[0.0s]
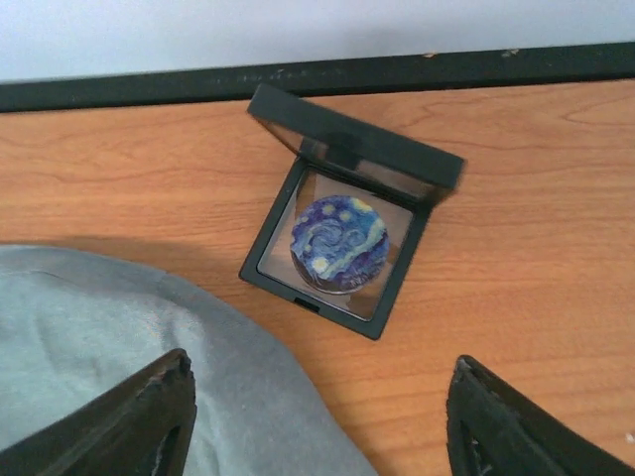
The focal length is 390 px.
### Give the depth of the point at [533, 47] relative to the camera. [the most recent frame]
220 mm

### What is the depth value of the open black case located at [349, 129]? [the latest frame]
115 mm

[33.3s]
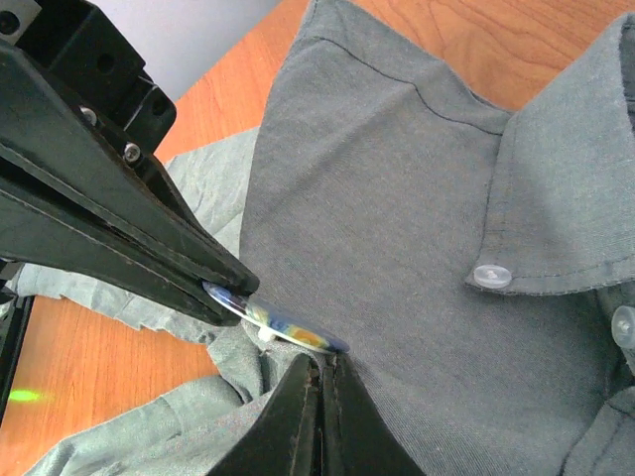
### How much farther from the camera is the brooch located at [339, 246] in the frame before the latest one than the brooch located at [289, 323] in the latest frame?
77 mm

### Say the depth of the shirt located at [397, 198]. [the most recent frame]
167 mm

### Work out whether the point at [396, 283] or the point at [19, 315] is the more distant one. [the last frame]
the point at [19, 315]

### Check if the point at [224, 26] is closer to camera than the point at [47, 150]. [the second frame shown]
nope

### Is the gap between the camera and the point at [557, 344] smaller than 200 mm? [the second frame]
yep

